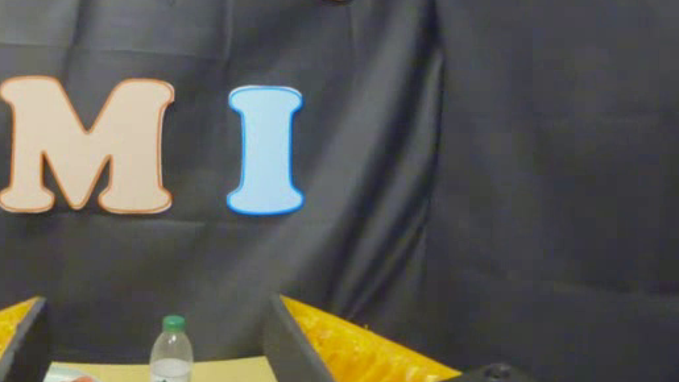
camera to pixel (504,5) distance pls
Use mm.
978 mm.
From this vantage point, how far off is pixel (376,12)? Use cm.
108.0 cm.
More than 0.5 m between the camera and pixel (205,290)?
Yes.
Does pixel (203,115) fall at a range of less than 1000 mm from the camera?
Yes.
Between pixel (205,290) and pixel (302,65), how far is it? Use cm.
62.7 cm.
